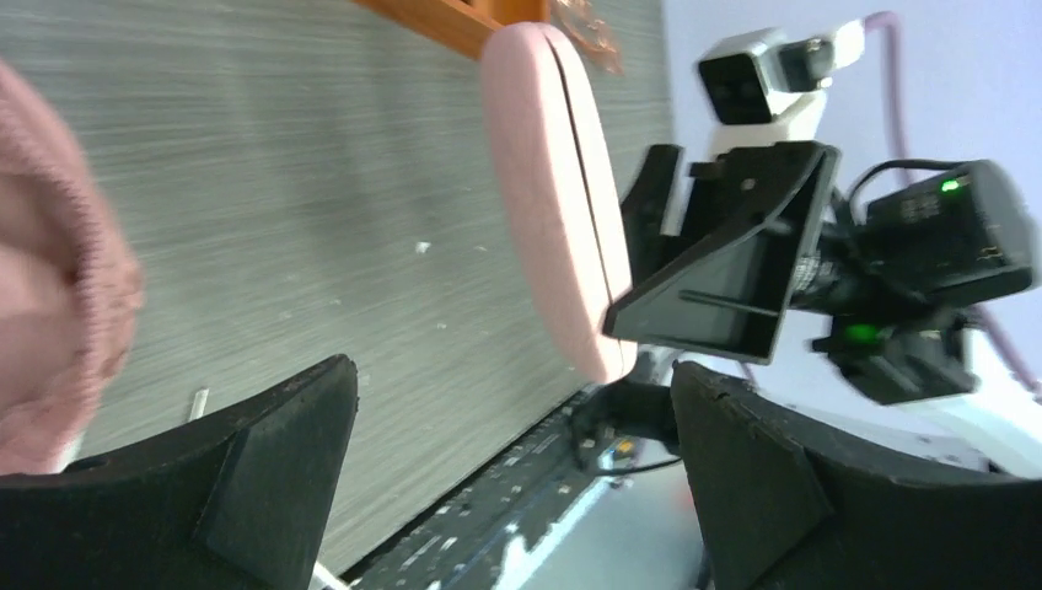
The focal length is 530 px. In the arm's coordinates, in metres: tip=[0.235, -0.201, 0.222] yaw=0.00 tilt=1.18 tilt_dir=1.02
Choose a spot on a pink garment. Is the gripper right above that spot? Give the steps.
Pink garment: at (70, 285)
Going straight down, the gripper lands at: (207, 340)
Gap right in the picture ≈ -0.063 m
Gap up in the picture ≈ 0.025 m
Picture right, in the arm's axes = (cos(yaw), sin(yaw)) = (cos(0.00), sin(0.00)) = (1.000, 0.000)
Picture up, in the arm's axes = (-sin(yaw), cos(yaw)) = (0.000, 1.000)
Move = gap right * picture right + gap up * picture up = -0.063 * (1.000, 0.000) + 0.025 * (0.000, 1.000) = (-0.063, 0.025) m
Goal = tip + move = (0.235, -0.201) + (-0.063, 0.025) = (0.172, -0.176) m
Length of the move = sqrt((-0.063)^2 + 0.025^2) = 0.068 m
Lined up (within 0.02 m)? 0.068 >= 0.02, so no
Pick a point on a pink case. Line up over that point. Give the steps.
Pink case: at (548, 144)
Going straight down, the gripper lands at: (207, 340)
Gap right in the picture ≈ 0.037 m
Gap up in the picture ≈ 0.074 m
Picture right, in the arm's axes = (cos(yaw), sin(yaw)) = (cos(0.00), sin(0.00)) = (1.000, 0.000)
Picture up, in the arm's axes = (-sin(yaw), cos(yaw)) = (0.000, 1.000)
Move = gap right * picture right + gap up * picture up = 0.037 * (1.000, 0.000) + 0.074 * (0.000, 1.000) = (0.037, 0.074) m
Goal = tip + move = (0.235, -0.201) + (0.037, 0.074) = (0.272, -0.127) m
Length of the move = sqrt(0.037^2 + 0.074^2) = 0.083 m
Lined up already (within 0.02 m)? 0.083 >= 0.02, so no
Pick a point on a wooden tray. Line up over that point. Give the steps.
Wooden tray: at (457, 23)
Going straight down, the gripper lands at: (207, 340)
Gap right in the picture ≈ 0.142 m
Gap up in the picture ≈ 0.219 m
Picture right, in the arm's axes = (cos(yaw), sin(yaw)) = (cos(0.00), sin(0.00)) = (1.000, 0.000)
Picture up, in the arm's axes = (-sin(yaw), cos(yaw)) = (0.000, 1.000)
Move = gap right * picture right + gap up * picture up = 0.142 * (1.000, 0.000) + 0.219 * (0.000, 1.000) = (0.142, 0.219) m
Goal = tip + move = (0.235, -0.201) + (0.142, 0.219) = (0.377, 0.018) m
Length of the move = sqrt(0.142^2 + 0.219^2) = 0.261 m
Lined up already (within 0.02 m)? 0.261 >= 0.02, so no
